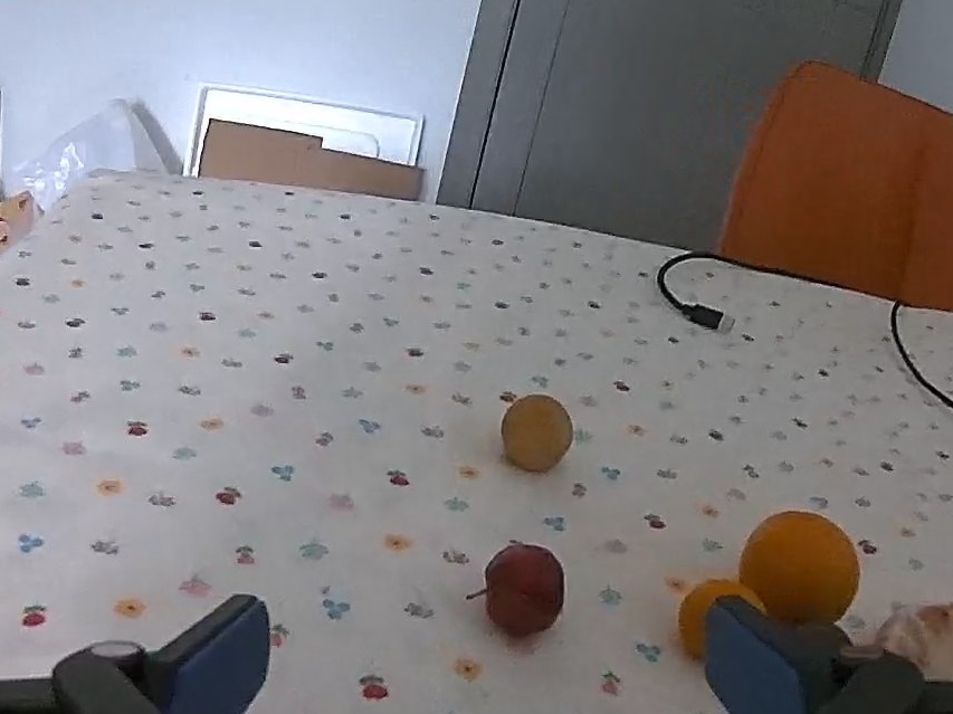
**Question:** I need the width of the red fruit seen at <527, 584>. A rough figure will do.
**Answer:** 2 centimetres

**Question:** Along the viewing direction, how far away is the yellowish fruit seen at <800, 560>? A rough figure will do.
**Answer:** 23 centimetres

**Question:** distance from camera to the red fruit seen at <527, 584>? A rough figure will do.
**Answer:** 21 centimetres

